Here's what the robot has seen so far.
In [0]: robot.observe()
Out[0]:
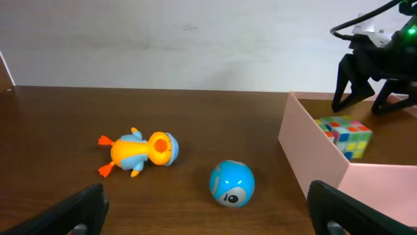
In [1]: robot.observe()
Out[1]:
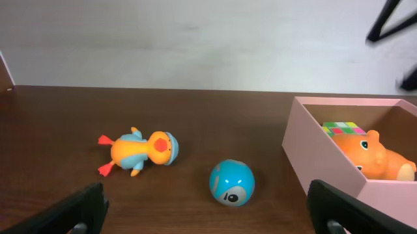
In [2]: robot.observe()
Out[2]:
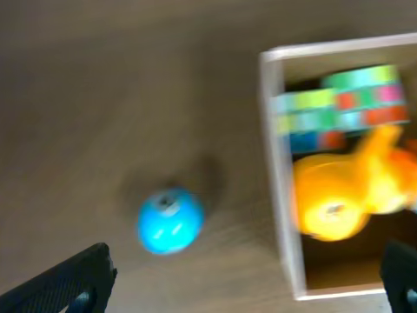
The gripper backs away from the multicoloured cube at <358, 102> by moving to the left.
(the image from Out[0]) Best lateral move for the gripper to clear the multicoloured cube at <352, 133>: left.
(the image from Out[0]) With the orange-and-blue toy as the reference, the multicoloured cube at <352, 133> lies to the right in the picture.
